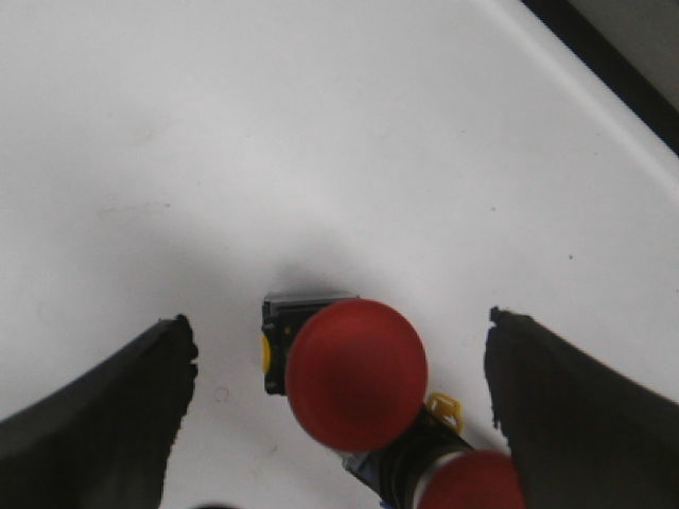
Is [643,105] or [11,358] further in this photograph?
[643,105]

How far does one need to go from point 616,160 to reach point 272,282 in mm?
173

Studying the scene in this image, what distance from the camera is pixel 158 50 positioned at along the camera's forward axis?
7.75 inches

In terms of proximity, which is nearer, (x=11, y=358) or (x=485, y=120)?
(x=11, y=358)

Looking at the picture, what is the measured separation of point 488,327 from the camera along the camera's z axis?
0.226 m

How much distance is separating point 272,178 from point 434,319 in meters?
0.090

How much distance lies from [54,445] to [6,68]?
164 mm

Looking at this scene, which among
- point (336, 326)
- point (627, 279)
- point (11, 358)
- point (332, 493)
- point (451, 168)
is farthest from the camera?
point (627, 279)

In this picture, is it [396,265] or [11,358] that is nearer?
[11,358]

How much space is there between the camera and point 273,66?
0.682ft

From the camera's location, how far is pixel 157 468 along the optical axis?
99 mm

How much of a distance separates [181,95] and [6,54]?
60 millimetres

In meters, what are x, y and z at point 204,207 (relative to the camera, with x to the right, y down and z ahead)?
(-0.052, -0.009, 0.198)

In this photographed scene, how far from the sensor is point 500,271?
9.04 inches

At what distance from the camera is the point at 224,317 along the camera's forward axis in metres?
0.198

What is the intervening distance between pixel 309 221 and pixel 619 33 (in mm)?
161

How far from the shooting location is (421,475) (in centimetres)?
14.8

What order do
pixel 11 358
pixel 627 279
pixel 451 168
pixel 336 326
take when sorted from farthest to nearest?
pixel 627 279
pixel 451 168
pixel 11 358
pixel 336 326

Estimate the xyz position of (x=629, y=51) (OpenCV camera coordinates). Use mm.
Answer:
(131, -81, 237)

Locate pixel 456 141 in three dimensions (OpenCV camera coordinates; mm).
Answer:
(51, -39, 227)

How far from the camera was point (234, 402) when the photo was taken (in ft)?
0.648

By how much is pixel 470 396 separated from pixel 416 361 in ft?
0.323

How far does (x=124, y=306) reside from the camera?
189mm
